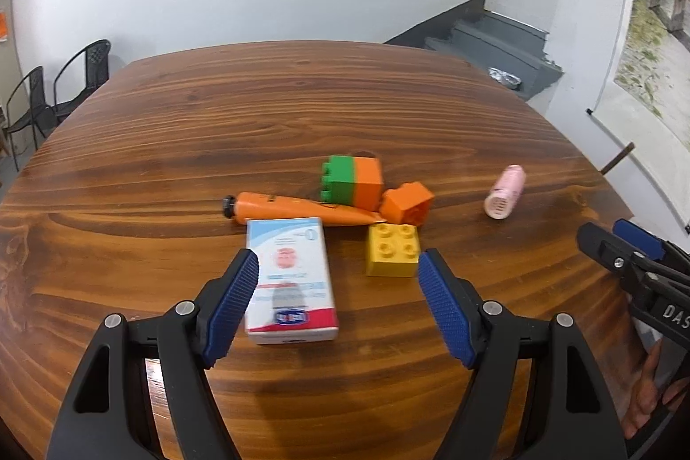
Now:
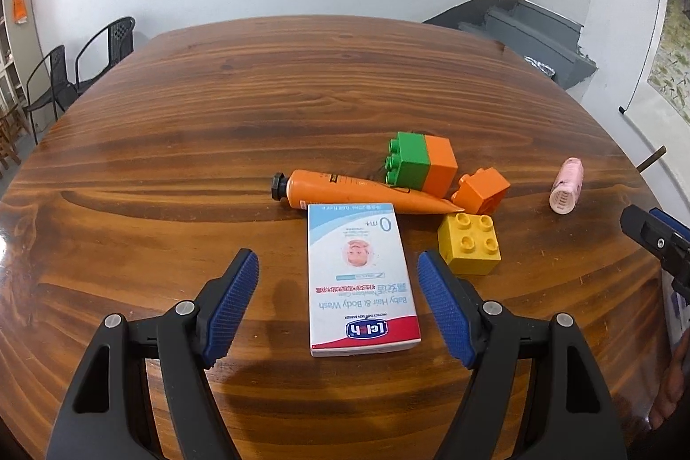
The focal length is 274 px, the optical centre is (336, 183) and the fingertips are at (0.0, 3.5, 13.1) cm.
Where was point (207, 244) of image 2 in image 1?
[173, 255]
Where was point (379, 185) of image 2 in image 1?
[310, 202]
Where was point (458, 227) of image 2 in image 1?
[379, 236]
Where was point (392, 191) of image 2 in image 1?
[320, 207]
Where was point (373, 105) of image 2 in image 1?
[319, 130]
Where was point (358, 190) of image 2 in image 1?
[292, 207]
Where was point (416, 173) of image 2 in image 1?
[344, 190]
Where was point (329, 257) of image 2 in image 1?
[263, 261]
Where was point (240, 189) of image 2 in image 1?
[200, 210]
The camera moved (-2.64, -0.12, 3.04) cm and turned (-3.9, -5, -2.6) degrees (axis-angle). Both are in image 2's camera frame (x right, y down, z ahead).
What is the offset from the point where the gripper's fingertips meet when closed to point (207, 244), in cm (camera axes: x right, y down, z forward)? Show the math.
In image 1: (173, 255)
Lens distortion: too large to triangulate
Estimated depth ≈ 14.8 cm
Right of the camera ≈ -7.7 cm
Down from the camera ≈ 3.6 cm
Offset = (right, down, depth) - fingertips = (-7.7, 3.6, 14.8) - (0.0, 3.5, 13.1) = (-7.7, 0.1, 1.7) cm
Between the fingers? no
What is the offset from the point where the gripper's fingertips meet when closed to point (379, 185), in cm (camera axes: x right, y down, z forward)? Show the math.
In image 1: (310, 202)
Lens distortion: small
Corrected for the turn = (310, 202) rotated by (3.9, 5, 2.6) degrees = (334, 183)
Shift in x = 334 - 379 = -45 px
Pixels from centre = 334 - 336 = -2 px
Depth = (focal length × move right - pixels from centre × move ahead) / shift = (274 × (-2.64) - (-2) × 3.04) / (-45) = (-723.36 - (-6.08)) / (-45) = -717.28 / (-45) = 15.9 cm
Right of the camera = (x - centre x) × depth / focal length = (379 - 336) × 15.9 / 274 = 2.5 cm
Down from the camera = (y - centre y) × depth / focal length = (185 - 183) × 15.9 / 274 = 0.1 cm
Offset = (right, down, depth) - fingertips = (2.5, 0.1, 15.9) - (0.0, 3.5, 13.1) = (2.5, -3.4, 2.8) cm
Between the fingers? no
